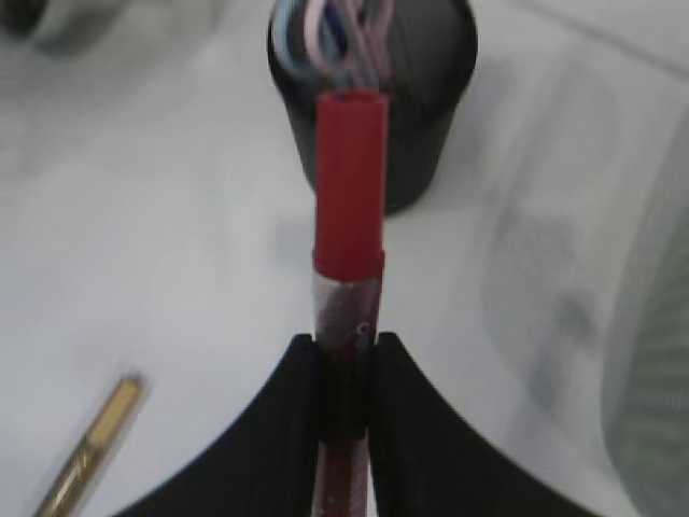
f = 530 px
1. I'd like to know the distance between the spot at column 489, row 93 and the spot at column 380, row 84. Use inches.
4.7 in
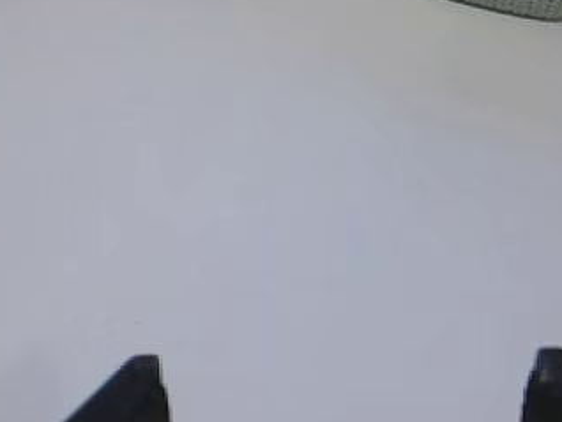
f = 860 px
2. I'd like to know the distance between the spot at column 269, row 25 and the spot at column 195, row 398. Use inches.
9.0 in
